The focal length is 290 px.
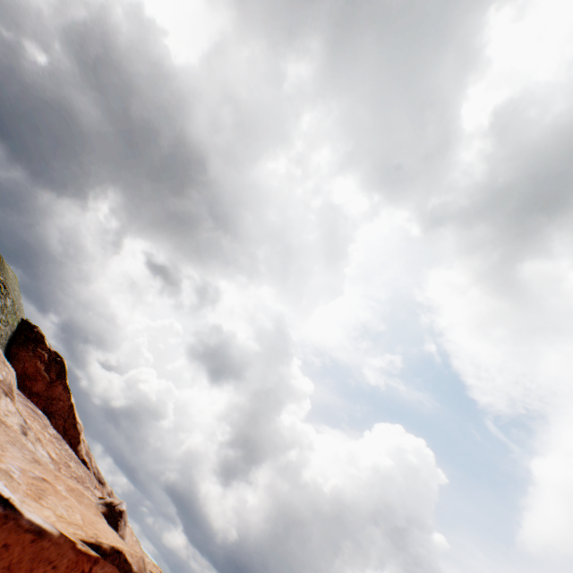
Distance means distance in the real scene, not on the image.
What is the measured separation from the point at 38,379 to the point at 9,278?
18.4m

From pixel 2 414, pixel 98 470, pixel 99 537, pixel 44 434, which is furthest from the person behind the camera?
pixel 98 470

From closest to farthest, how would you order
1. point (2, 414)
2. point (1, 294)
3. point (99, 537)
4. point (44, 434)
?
point (99, 537)
point (2, 414)
point (44, 434)
point (1, 294)

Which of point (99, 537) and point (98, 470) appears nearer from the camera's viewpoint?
point (99, 537)

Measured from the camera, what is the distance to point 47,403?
44062 millimetres

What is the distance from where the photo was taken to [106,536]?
458 inches

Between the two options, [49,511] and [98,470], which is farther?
[98,470]

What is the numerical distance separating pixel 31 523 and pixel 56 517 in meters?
1.90

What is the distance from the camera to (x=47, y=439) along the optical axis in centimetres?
3033

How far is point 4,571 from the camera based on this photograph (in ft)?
25.9

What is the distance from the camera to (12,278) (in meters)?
51.1

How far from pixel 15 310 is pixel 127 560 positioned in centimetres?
5207

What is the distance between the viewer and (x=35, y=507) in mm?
9570

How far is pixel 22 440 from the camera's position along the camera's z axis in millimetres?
15281

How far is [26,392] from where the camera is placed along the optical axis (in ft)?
142

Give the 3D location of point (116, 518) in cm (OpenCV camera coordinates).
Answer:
(-1443, 1977, 2438)

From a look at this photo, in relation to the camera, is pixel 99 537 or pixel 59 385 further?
pixel 59 385

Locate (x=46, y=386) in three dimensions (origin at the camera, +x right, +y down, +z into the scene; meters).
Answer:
(-37.92, 15.75, 45.19)

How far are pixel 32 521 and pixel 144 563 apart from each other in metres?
6.30

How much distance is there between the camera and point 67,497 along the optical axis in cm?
1236

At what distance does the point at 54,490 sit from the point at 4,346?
1745 inches

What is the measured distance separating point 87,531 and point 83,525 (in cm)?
93

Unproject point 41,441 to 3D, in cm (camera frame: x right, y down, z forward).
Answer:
(-2445, 1551, 2861)
